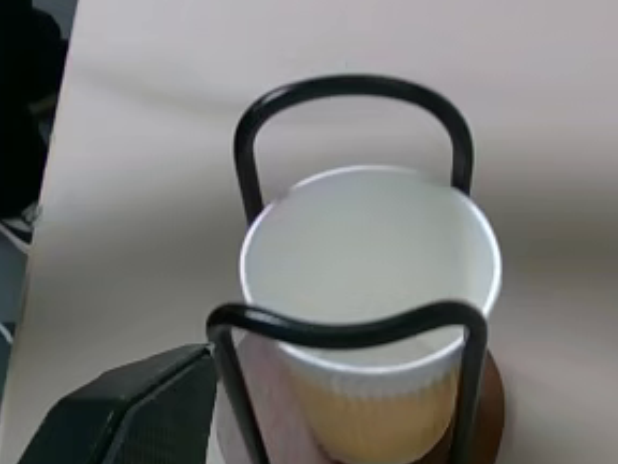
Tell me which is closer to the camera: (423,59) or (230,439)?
(230,439)

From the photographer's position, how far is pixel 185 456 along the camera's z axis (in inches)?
3.55

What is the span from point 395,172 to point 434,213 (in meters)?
0.02

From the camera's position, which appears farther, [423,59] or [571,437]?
[423,59]

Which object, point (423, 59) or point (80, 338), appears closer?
point (80, 338)

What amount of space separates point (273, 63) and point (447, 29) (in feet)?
0.30

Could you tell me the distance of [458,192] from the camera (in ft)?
0.81

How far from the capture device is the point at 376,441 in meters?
0.26

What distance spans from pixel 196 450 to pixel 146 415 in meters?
0.01

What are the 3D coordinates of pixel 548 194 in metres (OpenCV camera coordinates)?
(0.103, -0.016, 0.359)

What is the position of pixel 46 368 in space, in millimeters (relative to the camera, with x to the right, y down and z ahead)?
(-97, 51, 326)

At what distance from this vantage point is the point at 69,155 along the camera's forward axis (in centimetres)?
39.2

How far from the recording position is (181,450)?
8.9 centimetres

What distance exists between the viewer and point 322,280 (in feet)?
0.90

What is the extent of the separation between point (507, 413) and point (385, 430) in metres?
0.07

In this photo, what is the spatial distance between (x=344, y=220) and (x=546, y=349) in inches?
4.04

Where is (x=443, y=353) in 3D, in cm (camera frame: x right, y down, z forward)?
(3.5, 3.2, 22.2)

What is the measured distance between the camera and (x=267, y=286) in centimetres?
24.8

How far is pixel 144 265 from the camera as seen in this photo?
35.3cm

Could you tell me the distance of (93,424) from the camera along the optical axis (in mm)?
77

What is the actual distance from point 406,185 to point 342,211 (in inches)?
0.87
